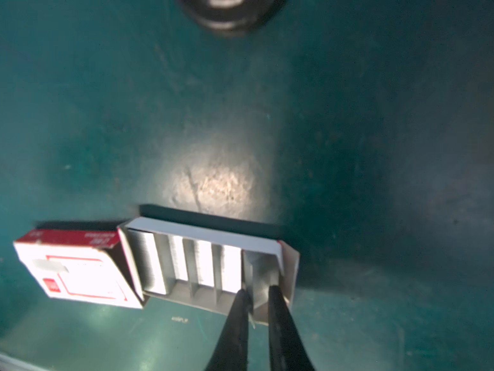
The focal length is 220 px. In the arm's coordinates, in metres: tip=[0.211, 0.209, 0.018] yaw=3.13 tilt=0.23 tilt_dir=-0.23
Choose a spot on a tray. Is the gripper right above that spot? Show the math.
Tray: at (205, 232)
Going straight down, the gripper lands at: (251, 298)
Offset right in the picture ≈ -0.022 m
Offset up in the picture ≈ 0.025 m
Picture right, in the arm's axes = (cos(yaw), sin(yaw)) = (cos(3.13), sin(3.13)) = (-1.000, 0.012)
Picture up, in the arm's axes = (-sin(yaw), cos(yaw)) = (-0.012, -1.000)
Move = offset right × picture right + offset up × picture up = -0.022 × (-1.000, 0.012) + 0.025 × (-0.012, -1.000) = (0.022, -0.025) m
Goal = tip + move = (0.211, 0.209) + (0.022, -0.025) = (0.233, 0.184) m
Length of the move = √(0.022² + (-0.025)²) = 0.033 m
Lined up (within 0.02 m)? 0.033 ≥ 0.02, so no
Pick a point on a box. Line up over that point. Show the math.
Box: at (79, 269)
Going straight down, the gripper lands at: (251, 298)
Offset right in the picture ≈ -0.091 m
Offset up in the picture ≈ -0.001 m
Picture right, in the arm's axes = (cos(yaw), sin(yaw)) = (cos(3.13), sin(3.13)) = (-1.000, 0.012)
Picture up, in the arm's axes = (-sin(yaw), cos(yaw)) = (-0.012, -1.000)
Move = offset right × picture right + offset up × picture up = -0.091 × (-1.000, 0.012) + (-0.001) × (-0.012, -1.000) = (0.091, 0.000) m
Goal = tip + move = (0.211, 0.209) + (0.091, 0.000) = (0.302, 0.209) m
Length of the move = √(0.091² + 0.000²) = 0.091 m
Already lined up (within 0.02 m)? 0.091 ≥ 0.02, so no
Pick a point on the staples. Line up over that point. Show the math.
Staples: at (203, 265)
Going straight down, the gripper lands at: (251, 298)
Offset right in the picture ≈ -0.024 m
Offset up in the picture ≈ 0.008 m
Picture right, in the arm's axes = (cos(yaw), sin(yaw)) = (cos(3.13), sin(3.13)) = (-1.000, 0.012)
Picture up, in the arm's axes = (-sin(yaw), cos(yaw)) = (-0.012, -1.000)
Move = offset right × picture right + offset up × picture up = -0.024 × (-1.000, 0.012) + 0.008 × (-0.012, -1.000) = (0.024, -0.008) m
Goal = tip + move = (0.211, 0.209) + (0.024, -0.008) = (0.235, 0.201) m
Length of the move = √(0.024² + (-0.008)²) = 0.025 m
Already lined up (within 0.02 m)? 0.025 ≥ 0.02, so no
